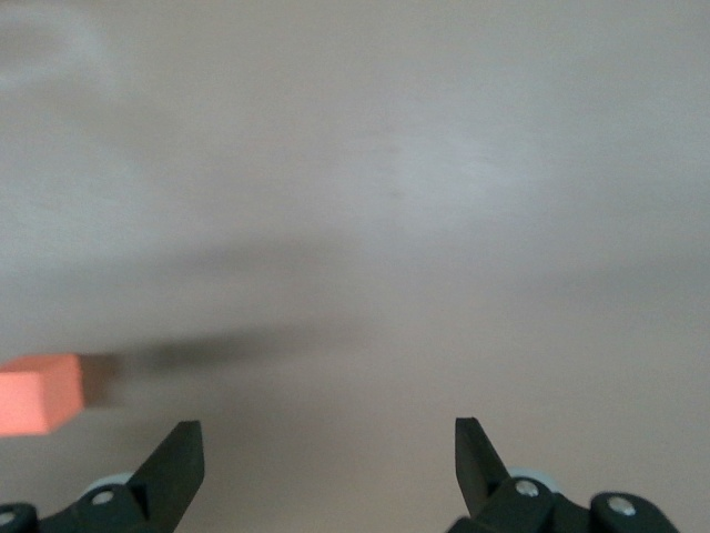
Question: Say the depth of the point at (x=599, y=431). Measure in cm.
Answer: The depth is 49.8 cm.

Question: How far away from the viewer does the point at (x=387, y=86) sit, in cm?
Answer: 44.3 cm.

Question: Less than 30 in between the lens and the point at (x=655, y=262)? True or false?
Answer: True.

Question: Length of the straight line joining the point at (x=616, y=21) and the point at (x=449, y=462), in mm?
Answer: That's roughly 510 mm.

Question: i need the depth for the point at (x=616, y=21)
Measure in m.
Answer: 0.443 m, roughly.

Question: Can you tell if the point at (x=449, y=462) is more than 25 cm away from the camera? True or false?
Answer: True.

